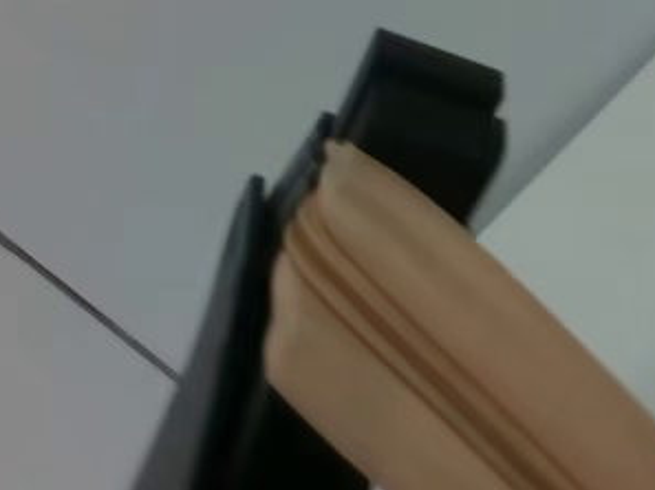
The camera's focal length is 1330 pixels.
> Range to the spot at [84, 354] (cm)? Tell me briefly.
The depth is 72.4 centimetres.
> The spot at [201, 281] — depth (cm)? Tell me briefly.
Approximately 72.8 centimetres.
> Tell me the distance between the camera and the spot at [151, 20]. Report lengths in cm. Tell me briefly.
Approximately 66.6 centimetres.
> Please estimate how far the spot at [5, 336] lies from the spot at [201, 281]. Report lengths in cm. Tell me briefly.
Looks like 10.0 centimetres.
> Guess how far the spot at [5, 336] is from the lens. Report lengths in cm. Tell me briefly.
Depth: 70.8 centimetres.
